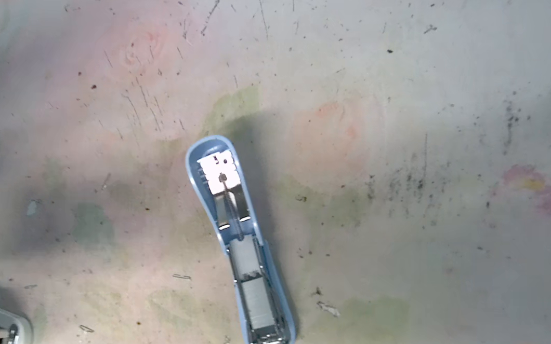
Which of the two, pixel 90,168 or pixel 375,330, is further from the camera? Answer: pixel 90,168
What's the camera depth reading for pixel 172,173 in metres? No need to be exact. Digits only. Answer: 0.23
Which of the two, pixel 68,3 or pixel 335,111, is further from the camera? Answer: pixel 68,3
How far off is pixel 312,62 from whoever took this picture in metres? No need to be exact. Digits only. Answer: 0.23
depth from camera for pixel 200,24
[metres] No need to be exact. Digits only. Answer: 0.25
